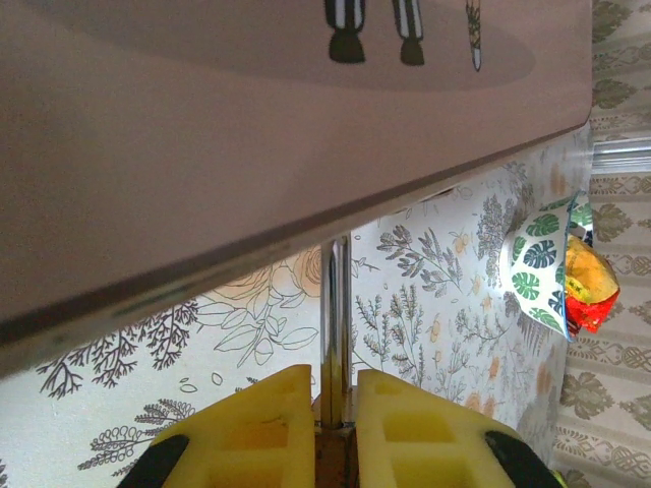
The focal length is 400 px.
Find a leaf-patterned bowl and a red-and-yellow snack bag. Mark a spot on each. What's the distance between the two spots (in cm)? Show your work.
Leaf-patterned bowl: at (533, 275), depth: about 29.6 cm
Red-and-yellow snack bag: at (585, 290), depth: about 32.1 cm
Gap across the image: about 5.8 cm
Depth gap = 32.1 - 29.6 = 2.5 cm
Distance = sqrt(gap across the image^2 + depth gap^2) = sqrt(5.8^2 + 2.5^2) = 6.3 cm
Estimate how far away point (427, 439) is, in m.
0.070
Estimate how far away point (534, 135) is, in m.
0.093
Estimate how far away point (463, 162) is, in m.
0.070
